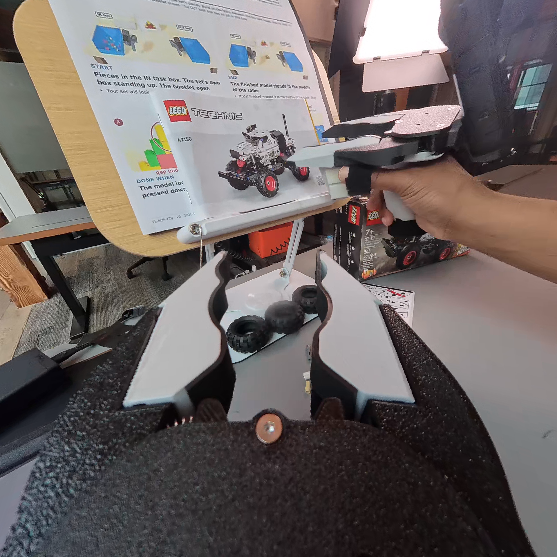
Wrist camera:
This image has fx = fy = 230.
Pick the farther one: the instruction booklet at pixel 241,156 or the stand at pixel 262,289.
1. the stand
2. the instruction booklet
1.
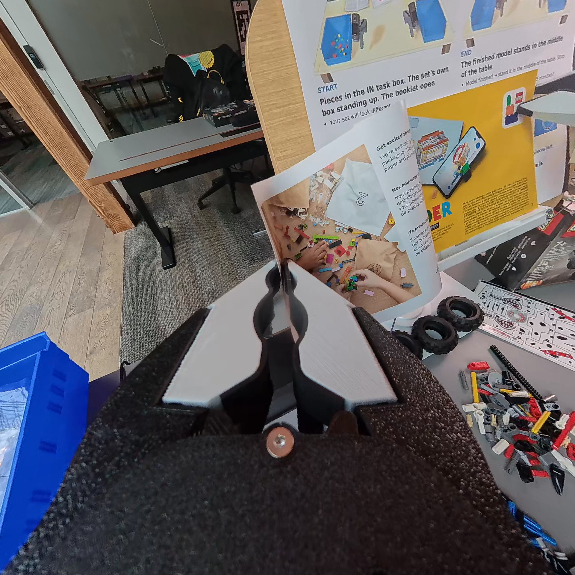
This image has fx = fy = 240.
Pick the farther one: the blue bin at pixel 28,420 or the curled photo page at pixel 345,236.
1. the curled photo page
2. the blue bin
2.
